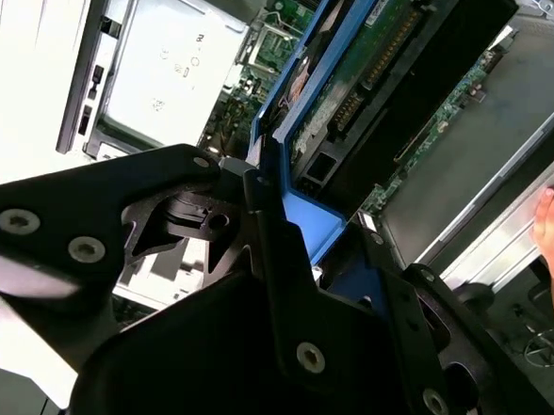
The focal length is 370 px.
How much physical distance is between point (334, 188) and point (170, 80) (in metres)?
0.202

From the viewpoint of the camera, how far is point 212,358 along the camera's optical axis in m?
0.066

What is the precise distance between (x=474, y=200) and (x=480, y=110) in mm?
133

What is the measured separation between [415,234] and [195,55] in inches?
11.03

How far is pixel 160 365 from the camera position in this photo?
0.061m

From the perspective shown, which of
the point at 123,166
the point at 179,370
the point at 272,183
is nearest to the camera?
the point at 179,370

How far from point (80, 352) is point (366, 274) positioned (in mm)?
75

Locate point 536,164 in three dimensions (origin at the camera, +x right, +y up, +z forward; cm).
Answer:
(20.9, 3.5, 29.9)

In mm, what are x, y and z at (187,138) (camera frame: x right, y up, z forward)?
(-74, 57, 307)

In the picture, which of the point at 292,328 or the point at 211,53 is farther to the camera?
the point at 211,53

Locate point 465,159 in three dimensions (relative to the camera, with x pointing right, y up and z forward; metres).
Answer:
(0.191, 0.049, 0.376)

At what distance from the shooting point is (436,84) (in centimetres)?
11.2

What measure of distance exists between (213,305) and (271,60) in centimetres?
37.4

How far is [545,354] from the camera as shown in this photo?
1767 mm

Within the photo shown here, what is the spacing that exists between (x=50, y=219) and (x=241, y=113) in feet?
1.257

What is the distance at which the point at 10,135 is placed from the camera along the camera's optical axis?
479 mm

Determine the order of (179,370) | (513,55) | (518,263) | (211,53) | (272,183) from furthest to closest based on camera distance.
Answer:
(518,263)
(513,55)
(211,53)
(272,183)
(179,370)

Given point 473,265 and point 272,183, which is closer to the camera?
point 272,183

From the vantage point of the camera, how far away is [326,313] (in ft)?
0.269

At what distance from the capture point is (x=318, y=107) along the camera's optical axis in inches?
5.46

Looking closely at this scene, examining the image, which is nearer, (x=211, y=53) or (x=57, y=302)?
(x=57, y=302)

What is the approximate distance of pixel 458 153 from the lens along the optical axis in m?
0.396

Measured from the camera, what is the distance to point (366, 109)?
0.119m
